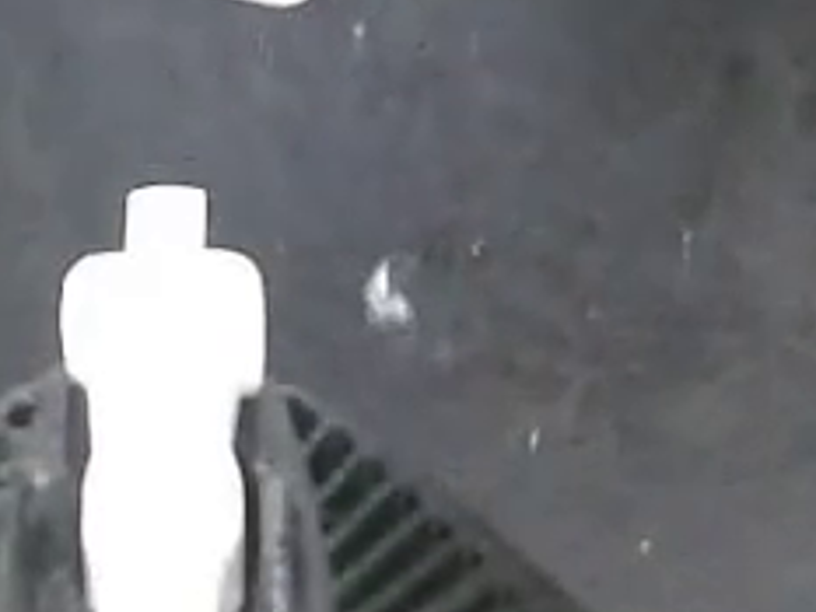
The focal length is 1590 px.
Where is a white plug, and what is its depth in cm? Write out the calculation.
Pixel: (159, 312)
Edge pixels: (82, 505), (243, 505)
Size in the image = 243 - 82 = 161 px
True size ≈ 1.3 cm
Distance = focal length * true size / size in the image = 1590 * 1.3 / 161 = 12.8 cm
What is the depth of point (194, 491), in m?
0.126
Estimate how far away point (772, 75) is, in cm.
17.9
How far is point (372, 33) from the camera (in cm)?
18.0
